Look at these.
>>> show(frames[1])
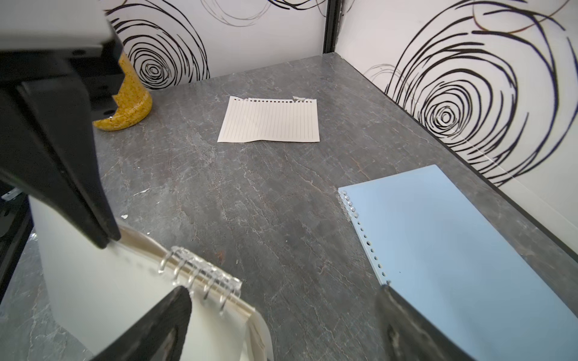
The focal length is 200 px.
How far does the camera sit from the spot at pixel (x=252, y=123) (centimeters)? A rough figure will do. 44 cm.
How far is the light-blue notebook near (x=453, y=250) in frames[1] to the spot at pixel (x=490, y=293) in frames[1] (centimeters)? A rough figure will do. 5 cm.
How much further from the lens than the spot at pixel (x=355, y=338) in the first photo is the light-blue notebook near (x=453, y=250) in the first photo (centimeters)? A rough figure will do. 5 cm.
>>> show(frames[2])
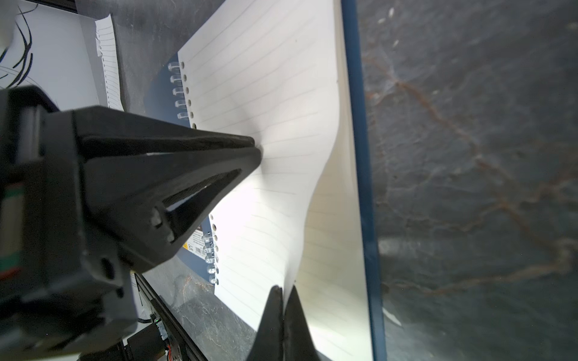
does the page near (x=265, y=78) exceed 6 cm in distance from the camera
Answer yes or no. Yes.
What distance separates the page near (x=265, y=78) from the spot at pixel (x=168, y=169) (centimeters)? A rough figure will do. 7 cm.
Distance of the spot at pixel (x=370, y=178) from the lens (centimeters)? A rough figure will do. 9 cm.
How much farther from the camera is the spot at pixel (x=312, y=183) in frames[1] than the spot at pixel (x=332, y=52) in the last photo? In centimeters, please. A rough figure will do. 26 cm.
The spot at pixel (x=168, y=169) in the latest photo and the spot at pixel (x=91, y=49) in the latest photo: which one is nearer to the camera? The spot at pixel (x=168, y=169) in the latest photo.
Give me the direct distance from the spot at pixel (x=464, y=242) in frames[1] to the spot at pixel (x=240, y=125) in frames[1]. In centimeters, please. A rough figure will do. 42 cm.
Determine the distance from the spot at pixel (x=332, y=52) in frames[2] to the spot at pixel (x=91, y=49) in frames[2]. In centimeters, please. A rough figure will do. 66 cm.
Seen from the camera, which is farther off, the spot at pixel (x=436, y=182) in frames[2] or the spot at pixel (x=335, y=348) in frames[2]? The spot at pixel (x=335, y=348) in frames[2].
